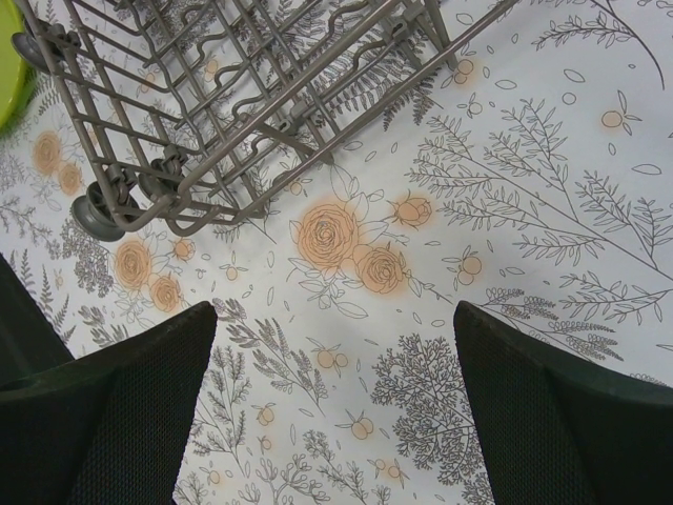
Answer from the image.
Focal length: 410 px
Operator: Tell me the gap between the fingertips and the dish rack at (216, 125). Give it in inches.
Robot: roughly 7.6 inches
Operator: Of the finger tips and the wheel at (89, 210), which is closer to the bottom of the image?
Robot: the finger tips
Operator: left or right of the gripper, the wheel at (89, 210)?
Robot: left
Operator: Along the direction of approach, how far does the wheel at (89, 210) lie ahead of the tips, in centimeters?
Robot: roughly 7.1 centimeters
